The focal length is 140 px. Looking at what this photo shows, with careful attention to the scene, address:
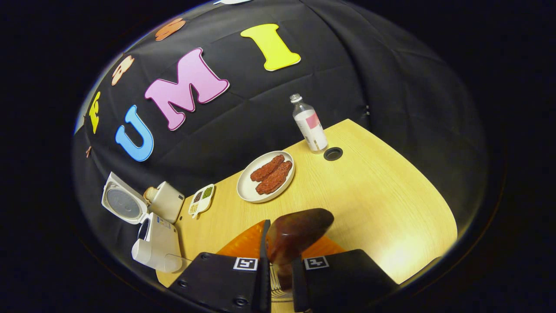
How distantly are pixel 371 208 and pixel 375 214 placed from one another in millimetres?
17

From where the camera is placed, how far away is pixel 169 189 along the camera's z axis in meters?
0.548

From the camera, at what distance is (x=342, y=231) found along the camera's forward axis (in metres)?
0.189

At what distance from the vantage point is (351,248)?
0.507 ft

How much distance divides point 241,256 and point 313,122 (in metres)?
0.336

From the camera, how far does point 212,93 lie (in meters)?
0.449

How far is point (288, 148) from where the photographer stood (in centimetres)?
49.0

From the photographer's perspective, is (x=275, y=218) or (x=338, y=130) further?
(x=338, y=130)

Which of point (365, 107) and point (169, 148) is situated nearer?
point (169, 148)

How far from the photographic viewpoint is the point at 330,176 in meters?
0.303

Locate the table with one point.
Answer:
(332, 153)

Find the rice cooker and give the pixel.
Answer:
[153, 241]

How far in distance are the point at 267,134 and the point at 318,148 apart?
283mm

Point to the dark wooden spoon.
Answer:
(295, 232)

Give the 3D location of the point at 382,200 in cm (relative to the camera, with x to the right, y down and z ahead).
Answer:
(18.5, 8.4, 18.9)

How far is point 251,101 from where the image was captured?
50.3 cm

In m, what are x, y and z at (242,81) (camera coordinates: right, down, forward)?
(-0.145, -0.347, 0.449)

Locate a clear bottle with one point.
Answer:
(309,126)

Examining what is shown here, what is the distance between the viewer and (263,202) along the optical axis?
0.348 metres

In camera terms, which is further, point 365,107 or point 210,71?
point 365,107

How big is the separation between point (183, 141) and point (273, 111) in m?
0.441
